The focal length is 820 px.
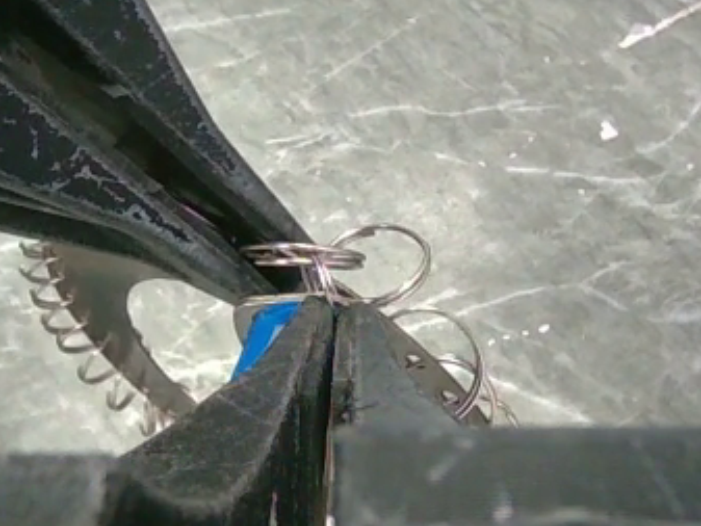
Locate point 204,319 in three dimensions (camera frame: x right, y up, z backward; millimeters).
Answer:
(-83, -32, -475)

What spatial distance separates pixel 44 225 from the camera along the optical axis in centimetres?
15.9

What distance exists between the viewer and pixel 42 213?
0.515 ft

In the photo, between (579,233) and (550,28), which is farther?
(550,28)

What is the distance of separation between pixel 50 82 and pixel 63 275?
87mm

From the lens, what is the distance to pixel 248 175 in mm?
149

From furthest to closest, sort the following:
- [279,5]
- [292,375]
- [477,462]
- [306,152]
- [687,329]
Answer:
[279,5]
[306,152]
[687,329]
[292,375]
[477,462]

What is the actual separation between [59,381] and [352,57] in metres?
0.269

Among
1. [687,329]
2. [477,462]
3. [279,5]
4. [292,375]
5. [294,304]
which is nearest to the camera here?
[477,462]

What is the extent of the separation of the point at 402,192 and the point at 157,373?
0.901 feet

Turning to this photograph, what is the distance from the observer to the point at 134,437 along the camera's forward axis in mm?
454

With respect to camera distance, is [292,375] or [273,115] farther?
[273,115]

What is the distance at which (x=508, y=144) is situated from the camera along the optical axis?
1.652 ft

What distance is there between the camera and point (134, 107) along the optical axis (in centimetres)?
13.1

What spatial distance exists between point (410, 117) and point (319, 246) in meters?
0.365

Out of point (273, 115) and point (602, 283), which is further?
point (273, 115)

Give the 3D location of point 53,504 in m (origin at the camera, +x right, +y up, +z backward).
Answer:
(-0.012, -0.010, -0.034)

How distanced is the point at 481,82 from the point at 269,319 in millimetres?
402

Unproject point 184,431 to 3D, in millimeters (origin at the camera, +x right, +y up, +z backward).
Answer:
(-18, -18, -89)

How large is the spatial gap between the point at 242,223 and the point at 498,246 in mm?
344

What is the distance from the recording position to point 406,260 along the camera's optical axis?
481mm

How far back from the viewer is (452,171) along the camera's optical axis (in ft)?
1.638

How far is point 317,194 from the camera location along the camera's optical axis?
0.499 metres
